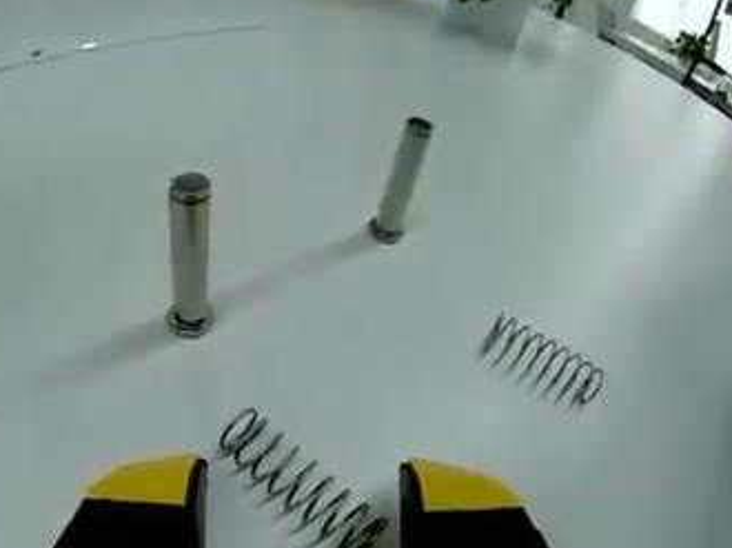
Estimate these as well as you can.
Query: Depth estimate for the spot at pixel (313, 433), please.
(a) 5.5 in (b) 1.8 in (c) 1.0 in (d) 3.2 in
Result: (a) 5.5 in
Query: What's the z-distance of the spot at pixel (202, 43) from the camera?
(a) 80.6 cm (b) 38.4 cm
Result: (b) 38.4 cm
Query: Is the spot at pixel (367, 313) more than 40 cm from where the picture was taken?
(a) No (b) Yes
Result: (a) No
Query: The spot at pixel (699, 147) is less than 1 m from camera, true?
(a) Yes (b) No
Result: (a) Yes
